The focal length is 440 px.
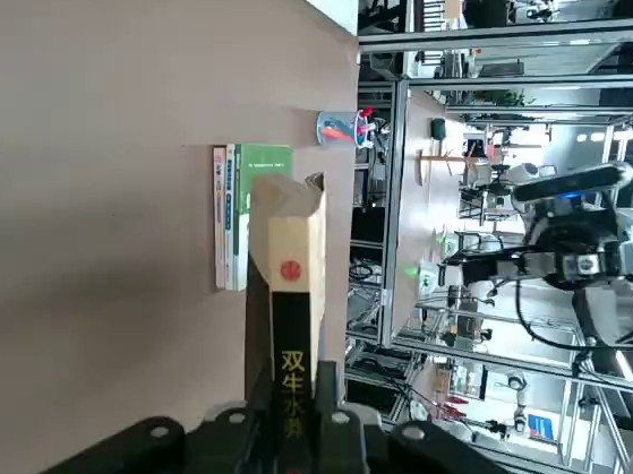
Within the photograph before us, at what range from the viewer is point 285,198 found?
0.419 ft

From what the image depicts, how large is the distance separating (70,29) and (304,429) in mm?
495

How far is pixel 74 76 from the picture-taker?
465 mm

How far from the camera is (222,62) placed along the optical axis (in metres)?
0.691

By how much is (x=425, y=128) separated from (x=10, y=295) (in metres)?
2.135

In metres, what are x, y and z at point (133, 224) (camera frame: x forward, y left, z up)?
(0.560, 0.232, 0.016)

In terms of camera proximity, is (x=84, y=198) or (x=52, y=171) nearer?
(x=52, y=171)

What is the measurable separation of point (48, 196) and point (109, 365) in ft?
0.735

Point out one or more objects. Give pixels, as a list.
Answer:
- thicker green-and-white book (245, 214)

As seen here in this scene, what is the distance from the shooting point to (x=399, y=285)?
6.908ft

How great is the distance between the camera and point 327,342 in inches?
49.83

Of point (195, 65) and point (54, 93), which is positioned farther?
point (195, 65)

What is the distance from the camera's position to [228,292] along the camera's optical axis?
773 millimetres

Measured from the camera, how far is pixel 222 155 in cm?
69.2

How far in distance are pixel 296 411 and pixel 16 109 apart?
0.434 metres

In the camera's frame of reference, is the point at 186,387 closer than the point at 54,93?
No

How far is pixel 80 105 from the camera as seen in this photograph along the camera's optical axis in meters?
0.475

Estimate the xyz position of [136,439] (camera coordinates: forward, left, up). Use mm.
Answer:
(101, 41, -47)
